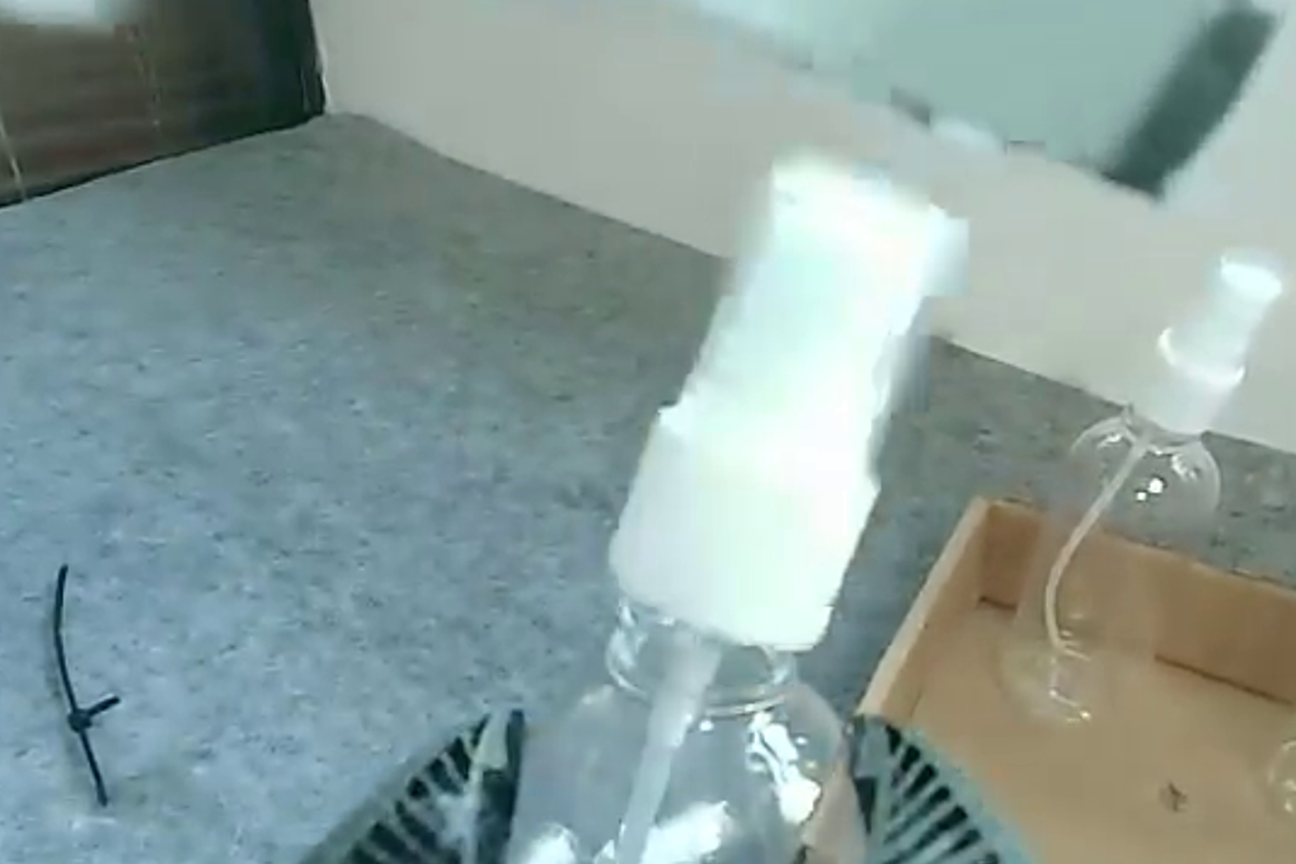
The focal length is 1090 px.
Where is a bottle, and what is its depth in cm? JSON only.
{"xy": [1141, 474], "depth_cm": 28.6}
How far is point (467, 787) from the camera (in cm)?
10.8
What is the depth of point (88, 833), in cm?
29.2
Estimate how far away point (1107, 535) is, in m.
0.30
